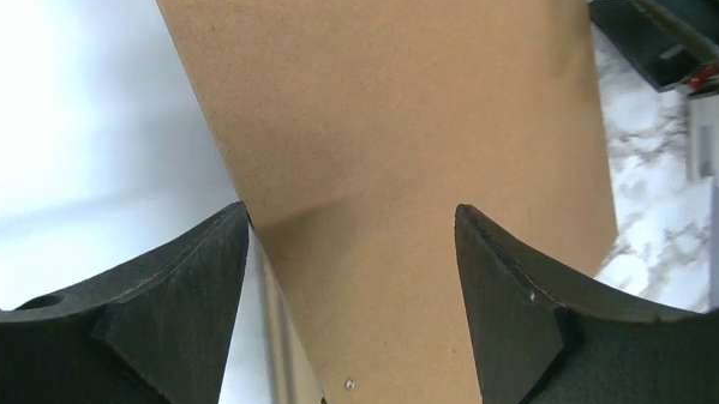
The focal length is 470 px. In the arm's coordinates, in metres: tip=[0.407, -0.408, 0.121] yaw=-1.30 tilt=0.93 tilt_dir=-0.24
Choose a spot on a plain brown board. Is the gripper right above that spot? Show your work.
Plain brown board: pixel (376, 20)
Going straight down, the gripper lands at: (316, 201)
Offset right in the image ≈ 0.031 m
Offset up in the image ≈ 0.068 m
Image right, in the arm's axes = (cos(yaw), sin(yaw)) = (cos(-1.30), sin(-1.30)) = (0.267, -0.964)
Image up, in the arm's axes = (-sin(yaw), cos(yaw)) = (0.964, 0.267)
Move = offset right × image right + offset up × image up = 0.031 × (0.267, -0.964) + 0.068 × (0.964, 0.267) = (0.074, -0.012) m
Goal = tip + move = (0.407, -0.408) + (0.074, -0.012) = (0.481, -0.420) m
Length of the move = √(0.074² + (-0.012)²) = 0.075 m
Lined up (within 0.02 m)? 0.075 ≥ 0.02, so no
